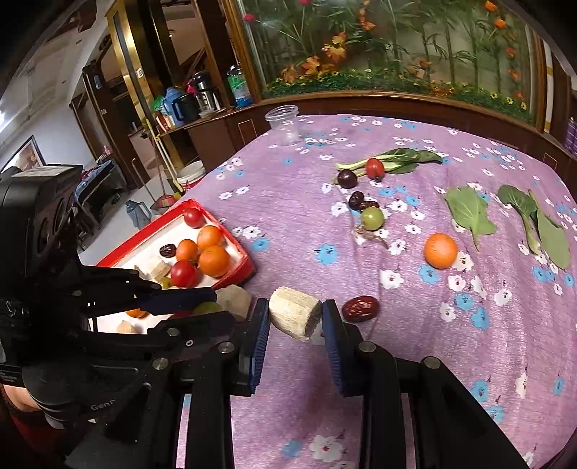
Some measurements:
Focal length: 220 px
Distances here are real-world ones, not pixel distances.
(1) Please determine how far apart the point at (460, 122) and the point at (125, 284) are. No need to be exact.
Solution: ~1371 mm
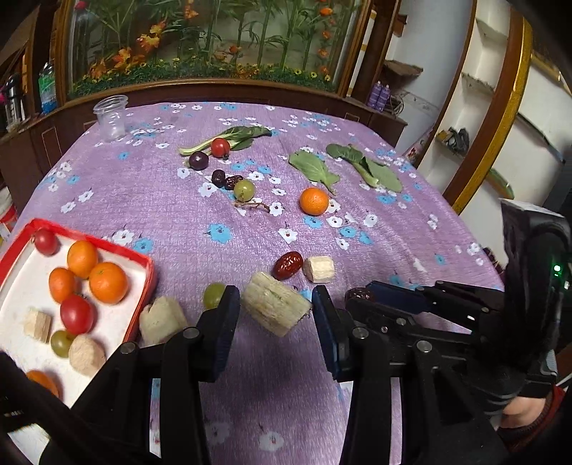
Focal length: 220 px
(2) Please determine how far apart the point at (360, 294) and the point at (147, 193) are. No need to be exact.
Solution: ~264 mm
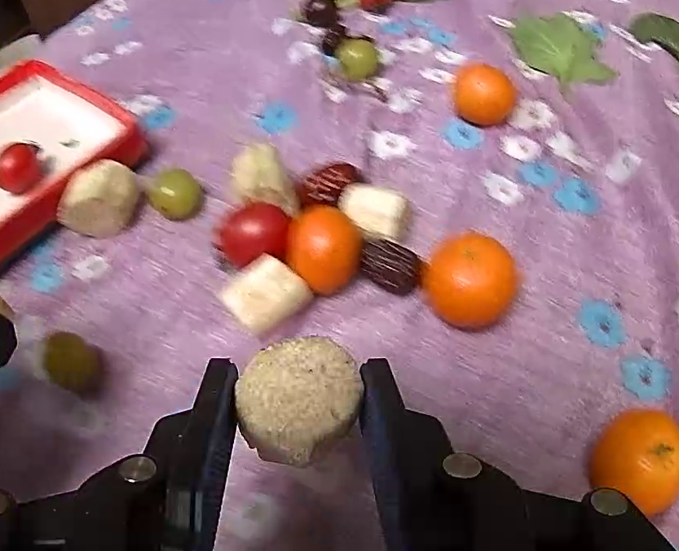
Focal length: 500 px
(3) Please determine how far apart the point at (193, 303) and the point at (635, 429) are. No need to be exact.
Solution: ~180 mm
